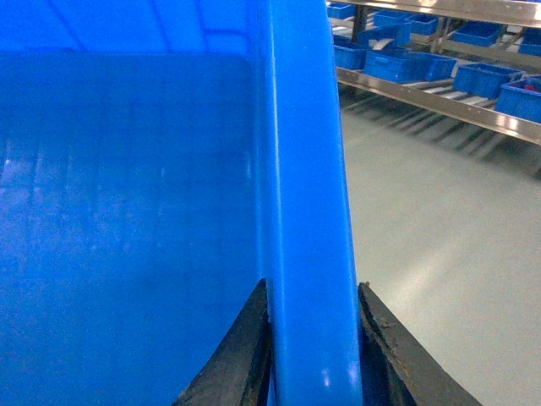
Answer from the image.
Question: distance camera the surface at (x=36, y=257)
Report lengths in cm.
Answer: roughly 22.0cm

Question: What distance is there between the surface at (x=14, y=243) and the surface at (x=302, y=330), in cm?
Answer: roughly 23.2cm

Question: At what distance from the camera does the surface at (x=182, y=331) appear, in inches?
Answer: roughly 8.2in

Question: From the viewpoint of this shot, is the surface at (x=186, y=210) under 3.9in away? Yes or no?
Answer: no

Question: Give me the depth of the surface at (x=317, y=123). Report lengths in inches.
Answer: roughly 3.1in

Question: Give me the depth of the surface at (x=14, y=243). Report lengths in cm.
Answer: roughly 22.1cm

